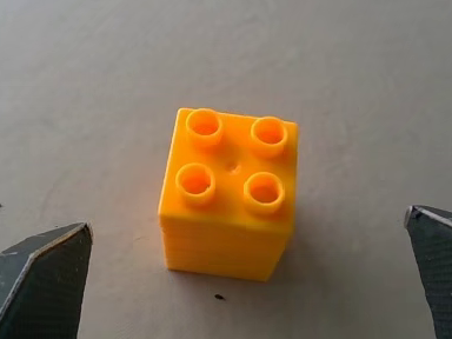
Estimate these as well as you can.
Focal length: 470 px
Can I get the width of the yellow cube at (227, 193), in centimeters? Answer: 2.9 cm.
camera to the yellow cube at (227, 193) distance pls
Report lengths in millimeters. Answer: 106 mm.
